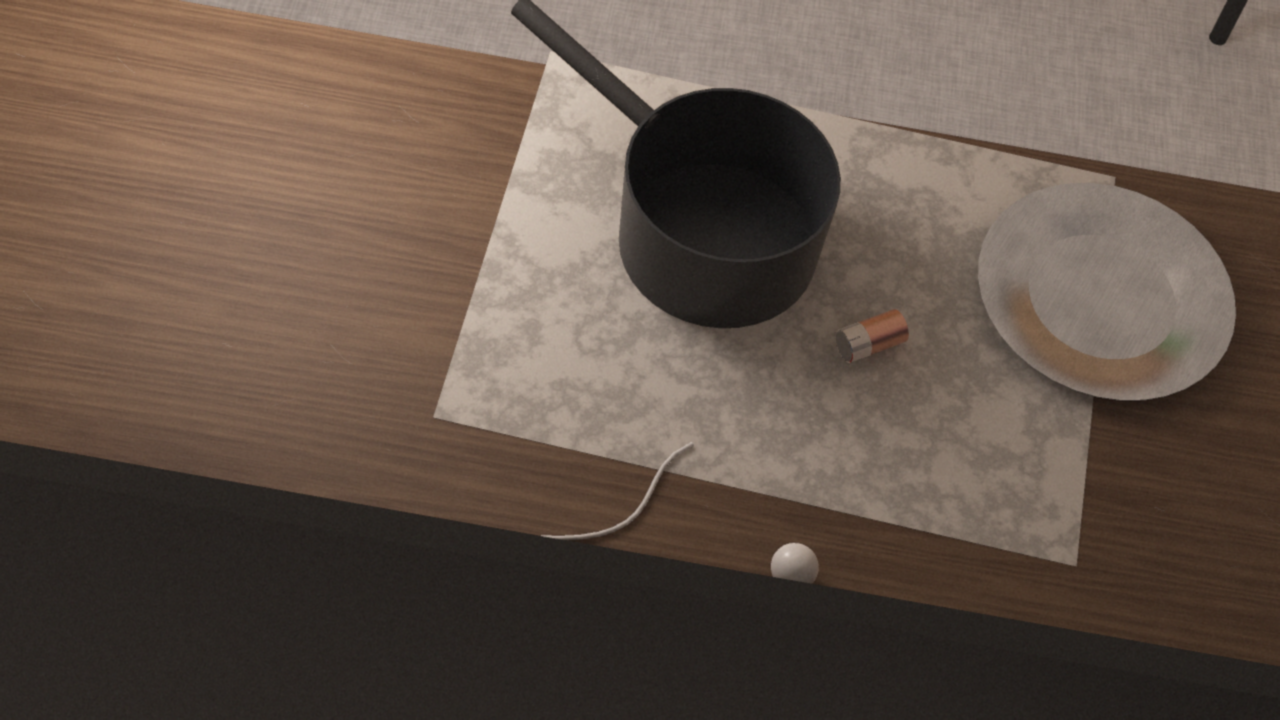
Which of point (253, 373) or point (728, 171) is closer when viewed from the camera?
point (253, 373)

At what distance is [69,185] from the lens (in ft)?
5.897

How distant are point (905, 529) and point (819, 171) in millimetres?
353

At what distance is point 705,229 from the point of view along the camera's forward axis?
1.828 meters

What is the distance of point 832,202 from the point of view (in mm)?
1746

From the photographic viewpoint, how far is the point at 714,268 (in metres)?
1.687

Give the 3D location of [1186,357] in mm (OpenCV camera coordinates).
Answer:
(519, -2, 1786)

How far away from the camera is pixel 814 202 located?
181.6 cm

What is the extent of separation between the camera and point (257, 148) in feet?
6.034

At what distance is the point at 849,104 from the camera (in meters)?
2.790

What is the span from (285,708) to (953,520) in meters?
0.644

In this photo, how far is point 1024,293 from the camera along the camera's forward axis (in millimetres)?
1818

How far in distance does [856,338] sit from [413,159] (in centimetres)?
47.1

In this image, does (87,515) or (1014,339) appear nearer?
(87,515)

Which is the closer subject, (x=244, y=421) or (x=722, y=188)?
(x=244, y=421)

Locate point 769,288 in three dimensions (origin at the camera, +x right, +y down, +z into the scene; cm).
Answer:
(11.9, -6.6, 172.7)

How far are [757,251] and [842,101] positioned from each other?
3.374 feet
